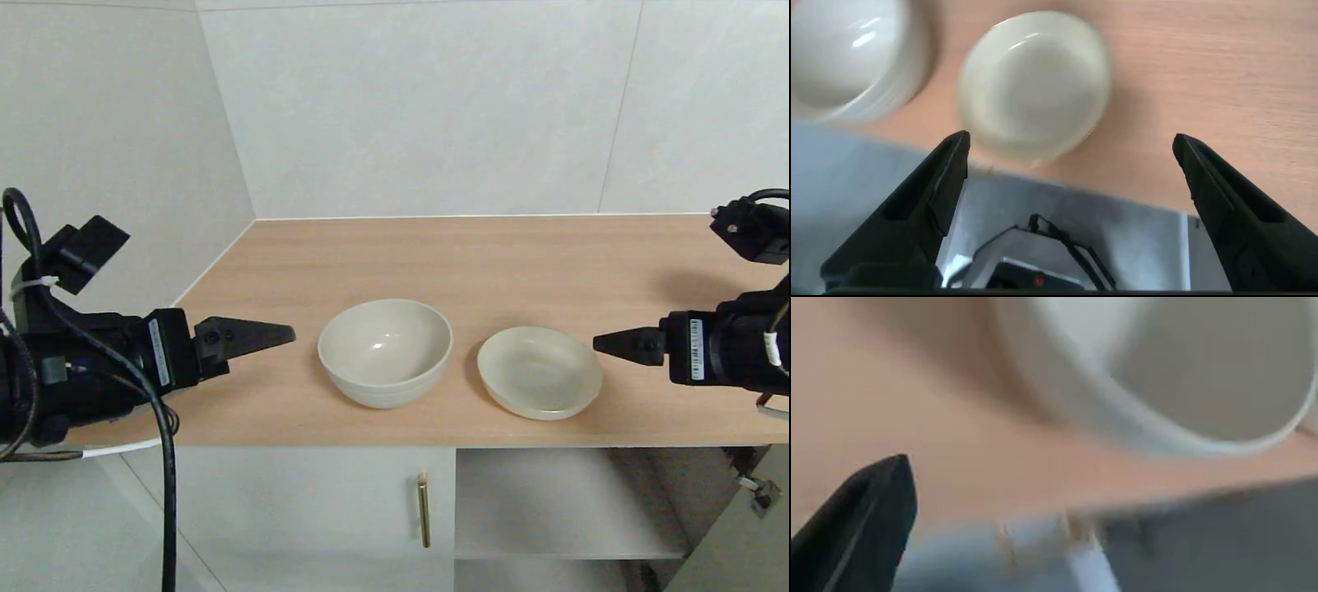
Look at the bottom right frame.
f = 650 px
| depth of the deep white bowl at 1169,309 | 299 mm |
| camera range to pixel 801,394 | 202 mm |
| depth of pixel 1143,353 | 291 mm |
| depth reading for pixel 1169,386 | 284 mm |
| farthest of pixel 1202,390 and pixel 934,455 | Pixel 1202,390 |
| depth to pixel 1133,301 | 296 mm |
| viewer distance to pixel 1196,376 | 285 mm |
